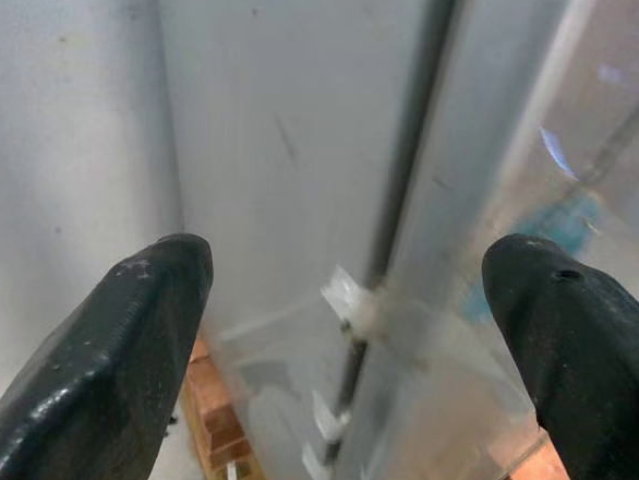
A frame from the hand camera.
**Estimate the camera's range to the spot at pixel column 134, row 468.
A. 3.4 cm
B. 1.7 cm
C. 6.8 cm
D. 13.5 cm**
C. 6.8 cm

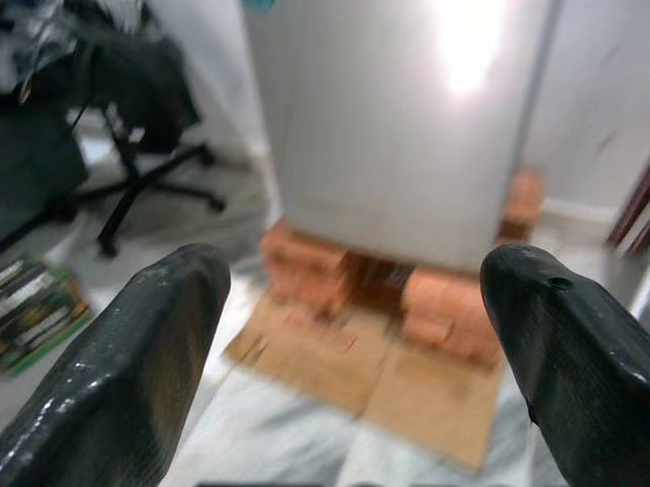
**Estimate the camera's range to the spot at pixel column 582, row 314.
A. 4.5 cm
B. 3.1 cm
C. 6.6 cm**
C. 6.6 cm

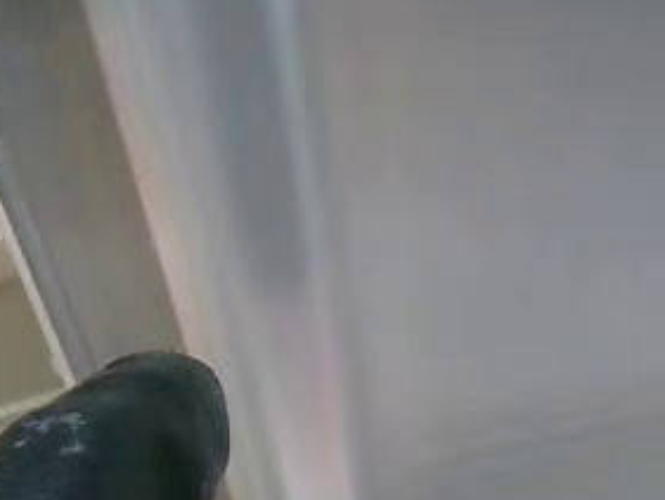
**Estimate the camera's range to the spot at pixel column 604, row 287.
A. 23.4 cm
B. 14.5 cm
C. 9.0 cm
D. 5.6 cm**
A. 23.4 cm

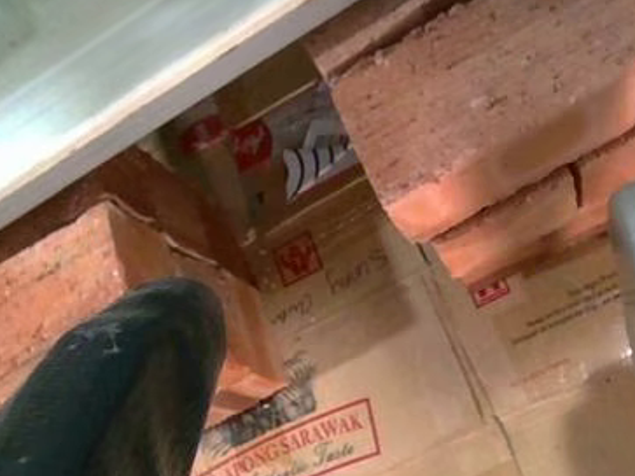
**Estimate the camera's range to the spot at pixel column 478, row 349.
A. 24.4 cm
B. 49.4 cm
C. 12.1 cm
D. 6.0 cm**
B. 49.4 cm

